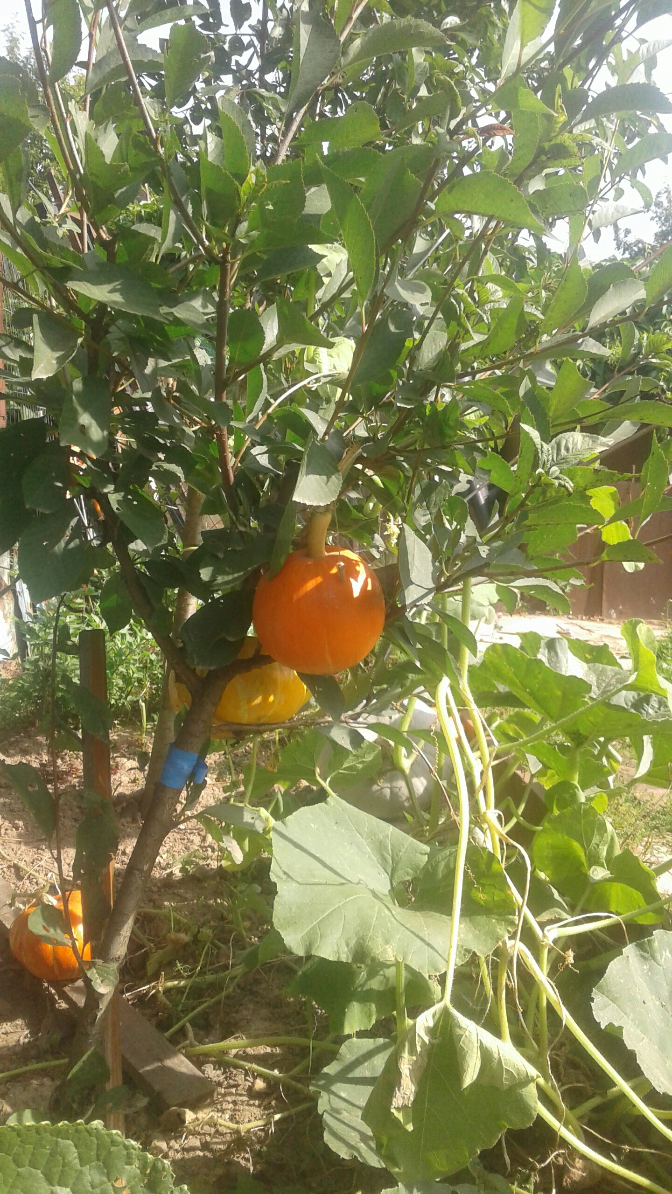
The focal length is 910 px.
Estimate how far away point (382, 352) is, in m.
1.075
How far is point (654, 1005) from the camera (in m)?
1.485
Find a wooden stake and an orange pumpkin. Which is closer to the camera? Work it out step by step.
Wooden stake: at (104, 788), depth ≈ 154.6 cm
Orange pumpkin: at (319, 608), depth ≈ 109.0 cm
Comparison: 109.0 < 154.6
Answer: orange pumpkin
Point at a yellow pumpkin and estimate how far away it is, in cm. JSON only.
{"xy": [251, 694], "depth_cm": 135.8}
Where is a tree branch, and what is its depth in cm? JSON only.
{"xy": [143, 598], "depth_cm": 128.2}
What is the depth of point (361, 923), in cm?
128.9
